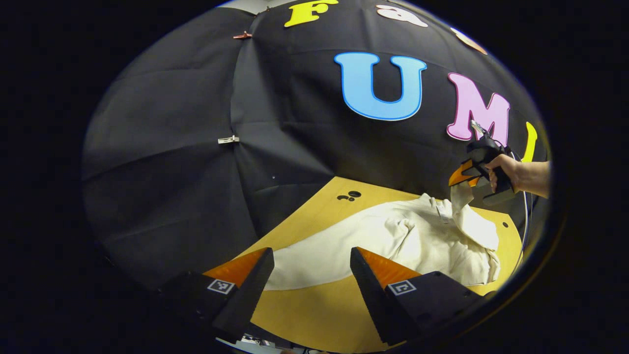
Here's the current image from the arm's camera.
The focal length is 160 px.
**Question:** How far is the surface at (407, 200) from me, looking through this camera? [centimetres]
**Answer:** 55.4 cm or so.

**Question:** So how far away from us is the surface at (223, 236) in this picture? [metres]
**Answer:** 0.601 m or so.

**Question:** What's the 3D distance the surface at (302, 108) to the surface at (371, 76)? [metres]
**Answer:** About 0.323 m, straight-line.

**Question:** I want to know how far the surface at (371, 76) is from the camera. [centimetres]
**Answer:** Roughly 40.5 cm from the viewpoint.

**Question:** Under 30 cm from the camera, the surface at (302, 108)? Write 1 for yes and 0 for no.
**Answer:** 0

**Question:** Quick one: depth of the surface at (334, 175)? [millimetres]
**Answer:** It's roughly 754 mm from the lens.

